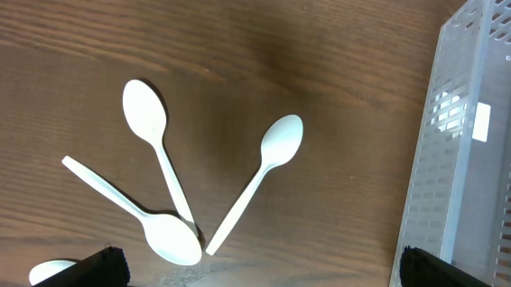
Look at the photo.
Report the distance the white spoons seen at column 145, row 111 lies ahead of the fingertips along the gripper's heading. I'd say 0.217 meters.
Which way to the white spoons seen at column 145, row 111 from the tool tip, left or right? It's left for the white spoons seen at column 145, row 111.
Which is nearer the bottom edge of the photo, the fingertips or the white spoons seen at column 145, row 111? The fingertips are closer to the bottom edge than the white spoons seen at column 145, row 111.
